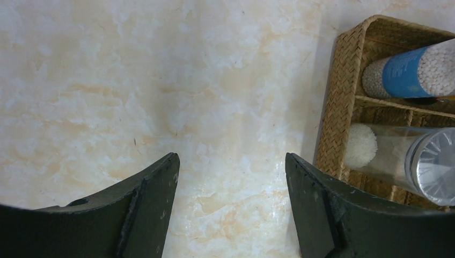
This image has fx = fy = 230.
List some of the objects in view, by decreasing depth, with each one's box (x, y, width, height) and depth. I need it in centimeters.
woven basket: [317, 15, 138, 195], 33.0 cm
clear plastic jar: [362, 39, 93, 59], 24.2 cm
clear plastic jar: [344, 124, 111, 82], 20.0 cm

